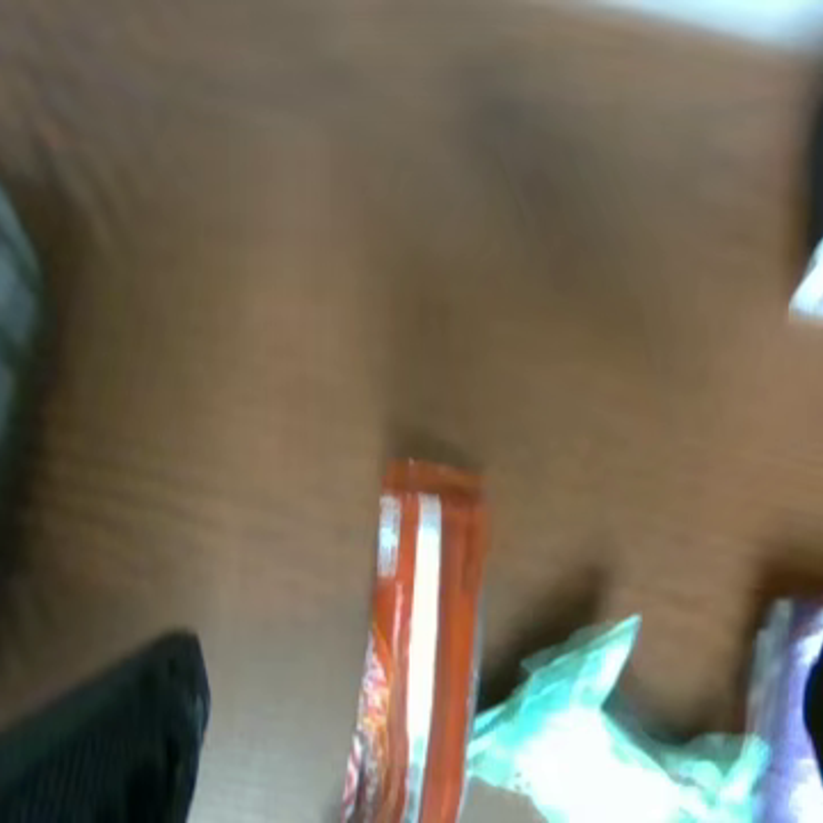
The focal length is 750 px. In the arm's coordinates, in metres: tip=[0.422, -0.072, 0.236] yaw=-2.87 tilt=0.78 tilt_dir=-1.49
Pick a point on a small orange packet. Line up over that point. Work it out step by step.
Small orange packet: pixel (417, 693)
Where the gripper would land: (401, 658)
Error right in the picture ≈ 0.007 m
Error up in the picture ≈ -0.012 m
Picture right, in the arm's axes = (cos(yaw), sin(yaw)) = (cos(-2.87), sin(-2.87)) = (-0.963, -0.268)
Picture up, in the arm's axes = (-sin(yaw), cos(yaw)) = (0.268, -0.963)
Move = error right × picture right + error up × picture up = 0.007 × (-0.963, -0.268) + (-0.012) × (0.268, -0.963) = (-0.010, 0.010) m
Target = tip + move = (0.422, -0.072) + (-0.010, 0.010) = (0.412, -0.062) m
Distance to move = √((-0.010)² + 0.010²) = 0.014 m
Already lined up (within 0.02 m)? 0.014 < 0.02, so yes
